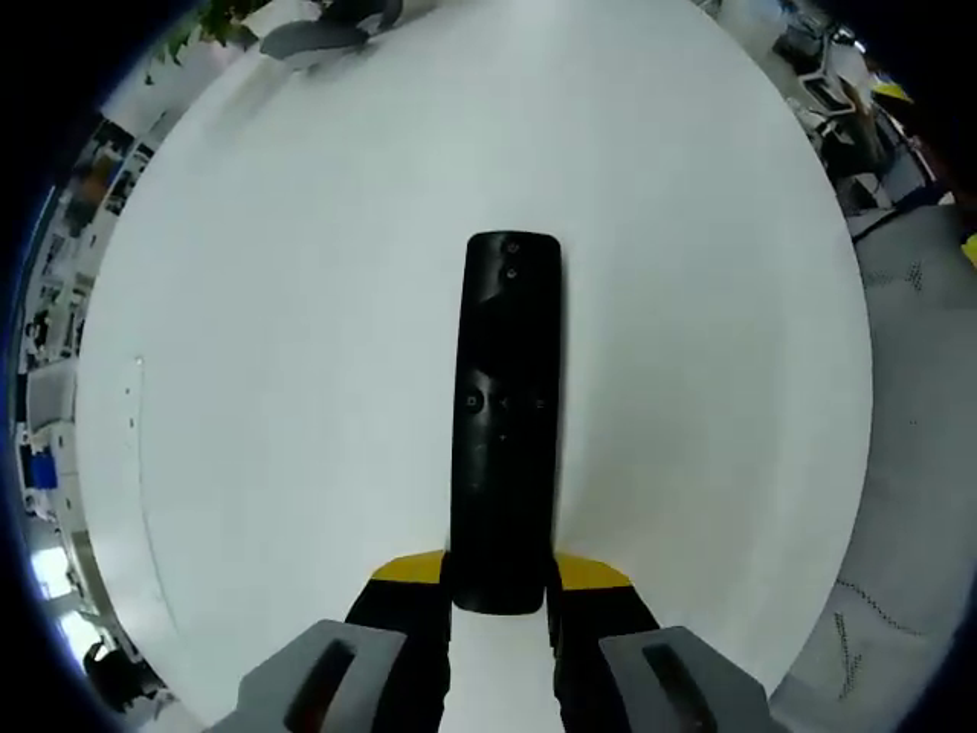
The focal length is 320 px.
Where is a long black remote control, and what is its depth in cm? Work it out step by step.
Position in the image: (510, 335)
Opposite edges: (453, 421), (555, 425)
Apparent span = √((555 - 453)² + (425 - 421)²) = 102 px
Real span ≈ 3.5 cm
Depth = focal length × real span / apparent span = 320 × 3.5 / 102 = 11.0 cm
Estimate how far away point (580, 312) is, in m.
0.129
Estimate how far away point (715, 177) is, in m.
0.129
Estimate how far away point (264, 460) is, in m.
0.133
